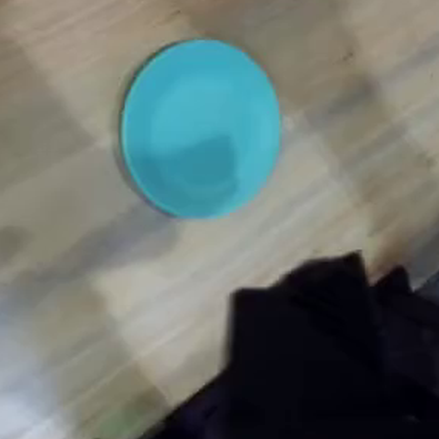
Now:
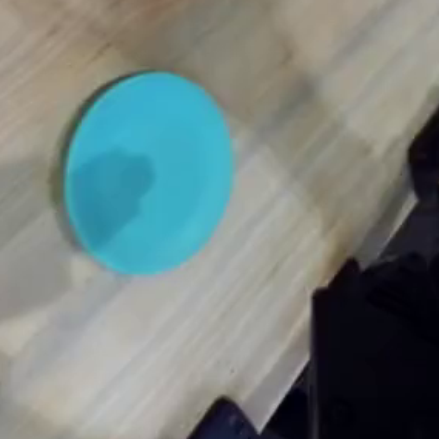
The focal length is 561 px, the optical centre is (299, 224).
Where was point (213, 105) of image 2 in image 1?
[267, 80]
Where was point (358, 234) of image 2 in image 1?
[410, 245]
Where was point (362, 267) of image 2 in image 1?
[413, 279]
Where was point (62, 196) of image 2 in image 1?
[120, 128]
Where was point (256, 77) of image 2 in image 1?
[315, 67]
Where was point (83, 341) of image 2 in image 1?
[119, 261]
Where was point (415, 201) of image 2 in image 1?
out of view
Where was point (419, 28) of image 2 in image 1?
out of view
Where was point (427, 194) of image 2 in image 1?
out of view
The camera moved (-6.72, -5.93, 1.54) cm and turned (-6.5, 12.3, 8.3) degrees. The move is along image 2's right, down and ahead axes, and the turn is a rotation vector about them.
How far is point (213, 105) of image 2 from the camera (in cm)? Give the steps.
Same point in image 1: (267, 80)
Lens distortion: small
With the camera's turn undone = (267, 80) rotated by (6.5, -12.3, -8.3) degrees = (112, 18)
Parallax in x = 112 − 213 = -101 px
Pixels from centre = 112 − 299 = -187 px
Depth = (focal length × move right − pixels from centre × move ahead) ÷ parallax = (561 × (-6.72) − (-187) × 1.54) ÷ (-101) = (-3769.92 − (-287.98)) ÷ (-101) = -3481.94 ÷ (-101) = 34.5 cm
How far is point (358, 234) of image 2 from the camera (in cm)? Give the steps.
Same point in image 1: (410, 245)
Lens distortion: small
With the camera's turn undone = (410, 245) rotated by (6.5, -12.3, -8.3) degrees = (286, 174)
Parallax in x = 286 − 358 = -72 px
Pixels from centre = 286 − 299 = -13 px
Depth = (focal length × move right − pixels from centre × move ahead) ÷ parallax = (561 × (-6.72) − (-13) × 1.54) ÷ (-72) = (-3769.92 − (-20.02)) ÷ (-72) = -3749.9 ÷ (-72) = 52.1 cm
